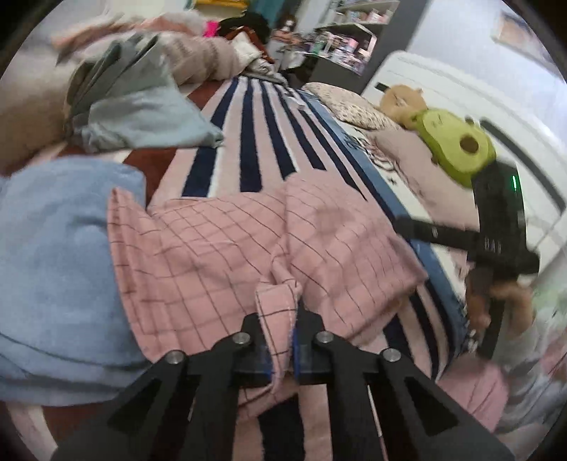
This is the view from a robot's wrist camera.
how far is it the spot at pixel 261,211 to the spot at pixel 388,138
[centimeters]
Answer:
71.3 cm
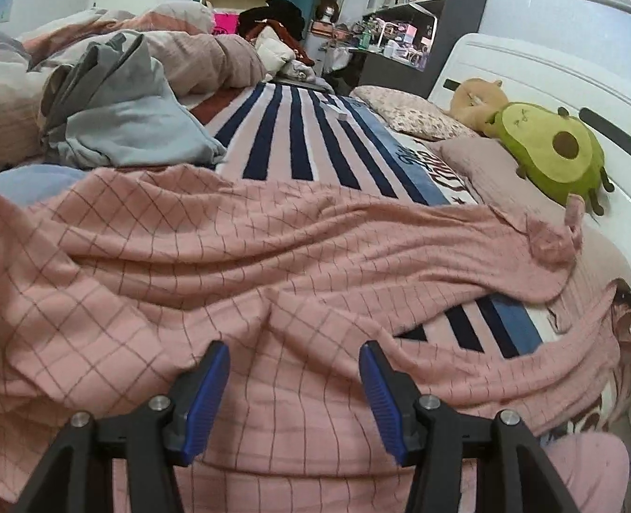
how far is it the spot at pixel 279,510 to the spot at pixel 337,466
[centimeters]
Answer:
3.7 cm
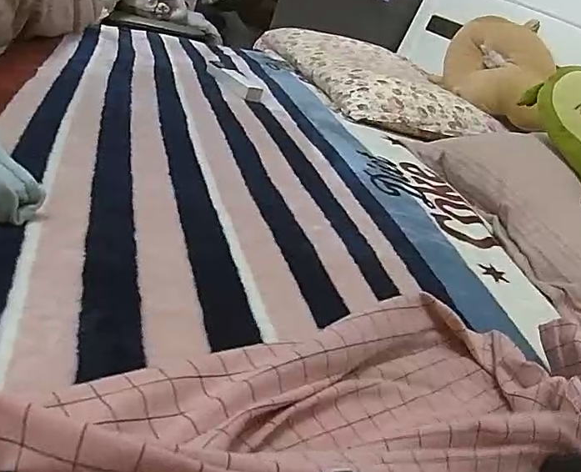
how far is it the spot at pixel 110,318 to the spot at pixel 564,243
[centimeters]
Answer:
52.0 cm
